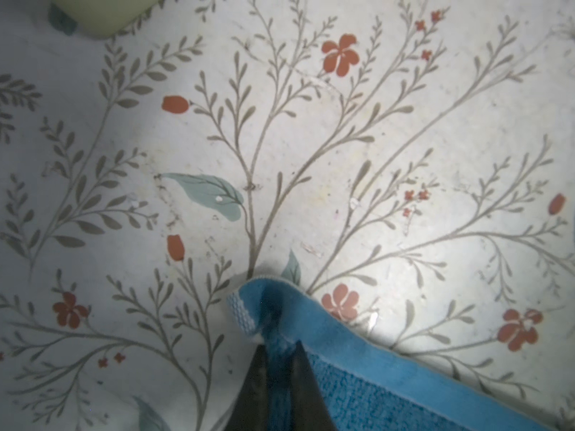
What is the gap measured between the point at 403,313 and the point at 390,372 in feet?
0.071

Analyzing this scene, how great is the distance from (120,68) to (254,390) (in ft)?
0.368

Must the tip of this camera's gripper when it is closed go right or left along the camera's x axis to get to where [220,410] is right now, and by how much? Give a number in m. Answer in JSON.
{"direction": "left", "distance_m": 0.023}

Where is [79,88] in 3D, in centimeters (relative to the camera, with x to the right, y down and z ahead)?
(-7.7, -4.4, 8.7)

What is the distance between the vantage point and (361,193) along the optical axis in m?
0.096

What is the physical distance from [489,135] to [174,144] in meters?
0.123

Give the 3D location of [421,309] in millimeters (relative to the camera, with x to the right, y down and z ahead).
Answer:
(54, 36, 101)

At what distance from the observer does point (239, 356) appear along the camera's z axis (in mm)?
97

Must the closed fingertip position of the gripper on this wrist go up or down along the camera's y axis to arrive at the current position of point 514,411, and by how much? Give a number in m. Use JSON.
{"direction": "down", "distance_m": 0.023}

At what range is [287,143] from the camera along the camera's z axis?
0.306 ft

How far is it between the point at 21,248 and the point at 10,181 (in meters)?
0.024

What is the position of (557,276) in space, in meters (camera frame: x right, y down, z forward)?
(0.111, 0.023, 0.104)

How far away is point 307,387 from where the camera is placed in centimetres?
7.0

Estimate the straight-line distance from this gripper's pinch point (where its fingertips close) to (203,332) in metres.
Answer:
0.030

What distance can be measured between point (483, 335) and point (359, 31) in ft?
0.408

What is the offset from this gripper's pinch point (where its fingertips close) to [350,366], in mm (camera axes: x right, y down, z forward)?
(29, 5, 3)

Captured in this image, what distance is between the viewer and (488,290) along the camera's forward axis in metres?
0.102

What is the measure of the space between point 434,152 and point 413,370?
80 mm

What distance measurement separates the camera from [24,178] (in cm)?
8.7

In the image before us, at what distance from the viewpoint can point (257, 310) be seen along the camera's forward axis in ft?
0.302

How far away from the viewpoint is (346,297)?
0.099 m

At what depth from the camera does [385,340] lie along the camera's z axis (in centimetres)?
10.1
